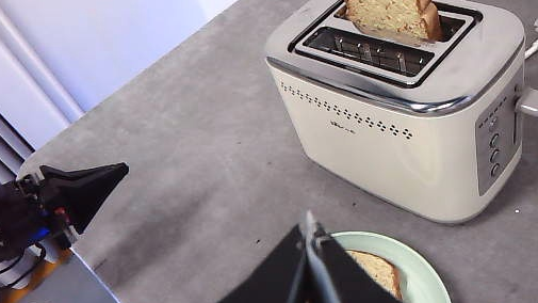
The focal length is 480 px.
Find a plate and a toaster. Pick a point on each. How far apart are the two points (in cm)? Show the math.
Plate: pixel (423, 278), depth ≈ 47.5 cm
Toaster: pixel (397, 124), depth ≈ 41.6 cm
Gap in the image plane ≈ 15.4 cm
Depth gap = 47.5 - 41.6 = 5.9 cm
Straight-line distance = √(gap in the image plane² + depth gap²) = √(15.4² + 5.9²) = 16.5 cm
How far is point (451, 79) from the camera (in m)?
0.397
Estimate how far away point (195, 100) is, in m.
0.810
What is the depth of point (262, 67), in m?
0.824
